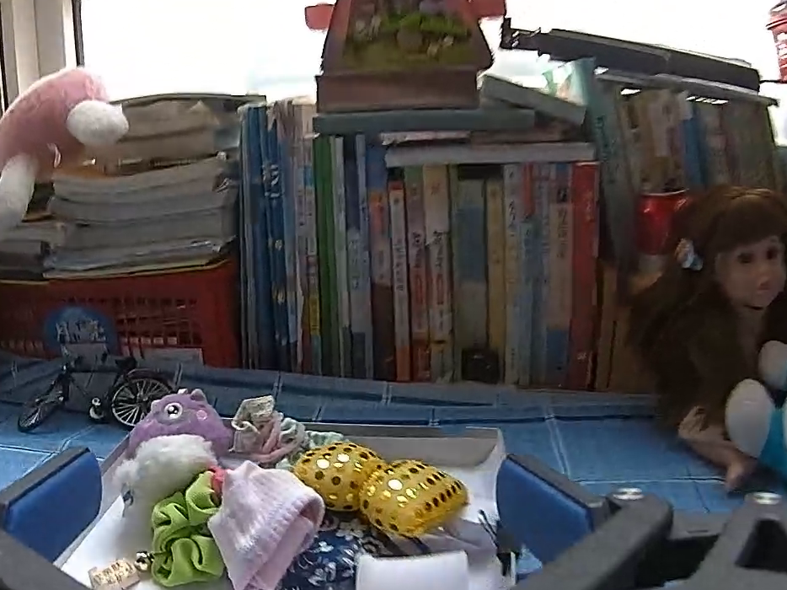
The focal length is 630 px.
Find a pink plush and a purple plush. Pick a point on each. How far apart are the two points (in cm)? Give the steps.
Pink plush: at (61, 117), depth ≈ 61.7 cm
Purple plush: at (178, 414), depth ≈ 49.5 cm
Difference in the image plane ≈ 32.9 cm
Depth difference = 61.7 − 49.5 = 12.2 cm
Distance = √(difference in the image plane² + depth difference²) = √(32.9² + 12.2²) = 35.1 cm
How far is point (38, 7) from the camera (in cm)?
82.1
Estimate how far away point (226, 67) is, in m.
0.80
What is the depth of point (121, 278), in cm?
63.8
